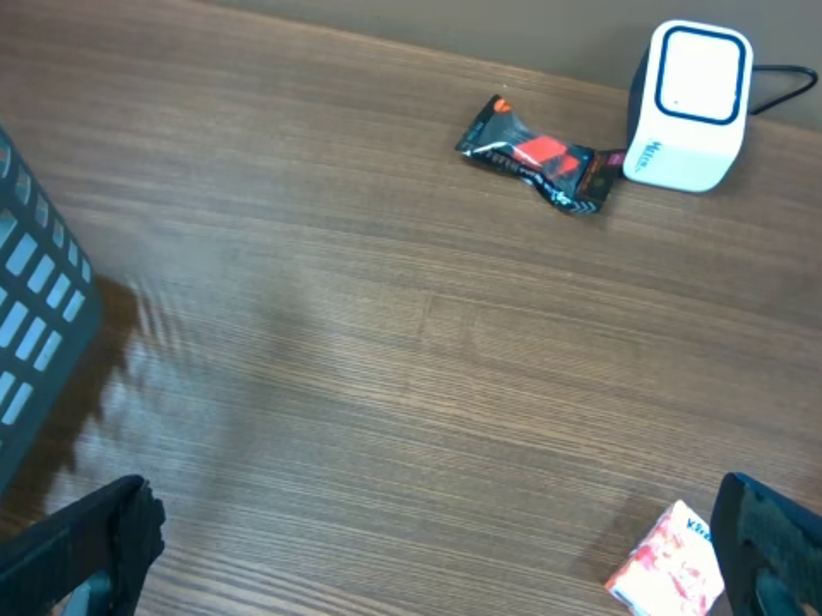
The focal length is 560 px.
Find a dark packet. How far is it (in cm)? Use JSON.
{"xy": [574, 171], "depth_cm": 49.8}
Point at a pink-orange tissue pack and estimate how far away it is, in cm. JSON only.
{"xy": [668, 582], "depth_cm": 33.7}
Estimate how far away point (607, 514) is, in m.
0.384
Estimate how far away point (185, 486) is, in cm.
37.5
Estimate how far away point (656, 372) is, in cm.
43.3
